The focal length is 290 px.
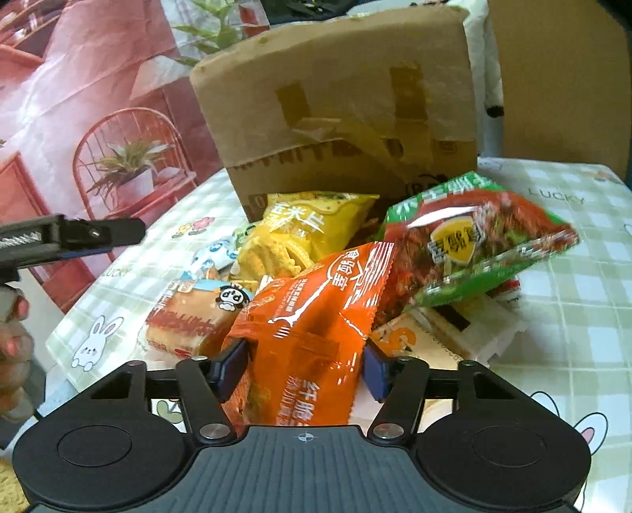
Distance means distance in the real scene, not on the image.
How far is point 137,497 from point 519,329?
0.251 m

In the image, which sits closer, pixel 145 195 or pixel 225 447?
pixel 225 447

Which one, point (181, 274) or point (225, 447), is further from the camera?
point (181, 274)

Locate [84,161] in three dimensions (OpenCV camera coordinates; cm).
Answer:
(-77.9, -40.4, 75.5)

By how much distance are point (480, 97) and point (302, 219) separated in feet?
2.563

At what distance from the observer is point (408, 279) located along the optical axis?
6.07 inches

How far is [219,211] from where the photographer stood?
0.516m

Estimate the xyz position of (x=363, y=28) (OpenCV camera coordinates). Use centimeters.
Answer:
(5.0, -21.9, 18.7)

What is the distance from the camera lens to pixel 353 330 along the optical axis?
0.404 ft

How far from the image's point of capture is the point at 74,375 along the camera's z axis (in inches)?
11.64

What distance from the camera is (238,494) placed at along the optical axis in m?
0.039

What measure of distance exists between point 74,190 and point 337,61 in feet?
3.348

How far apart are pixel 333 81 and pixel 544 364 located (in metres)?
0.305

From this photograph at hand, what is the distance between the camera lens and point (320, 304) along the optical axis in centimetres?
12.8

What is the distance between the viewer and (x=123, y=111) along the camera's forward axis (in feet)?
2.515

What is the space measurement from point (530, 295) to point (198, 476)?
27.5cm

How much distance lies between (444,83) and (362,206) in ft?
0.480

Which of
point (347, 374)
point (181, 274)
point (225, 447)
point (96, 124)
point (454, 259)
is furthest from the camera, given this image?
point (96, 124)

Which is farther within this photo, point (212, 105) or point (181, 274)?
point (181, 274)

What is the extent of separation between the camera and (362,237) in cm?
30.0

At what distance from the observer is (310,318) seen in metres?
0.125

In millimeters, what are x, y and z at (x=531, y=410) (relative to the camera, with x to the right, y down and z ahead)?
(57, 34, 53)

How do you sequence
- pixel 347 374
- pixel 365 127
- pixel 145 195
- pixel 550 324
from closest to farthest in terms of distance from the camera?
pixel 347 374
pixel 550 324
pixel 365 127
pixel 145 195
